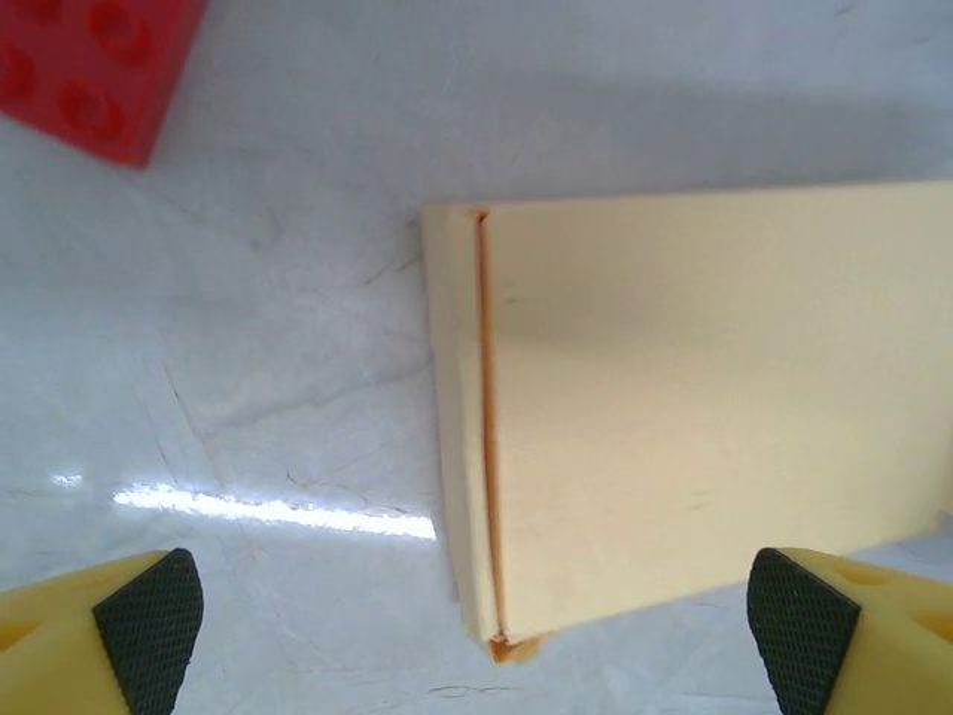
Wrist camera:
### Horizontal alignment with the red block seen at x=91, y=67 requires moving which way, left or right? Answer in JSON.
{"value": "left"}

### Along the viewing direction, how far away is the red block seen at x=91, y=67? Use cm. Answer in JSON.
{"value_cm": 11.0}

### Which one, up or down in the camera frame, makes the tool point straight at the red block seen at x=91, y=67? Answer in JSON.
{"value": "up"}

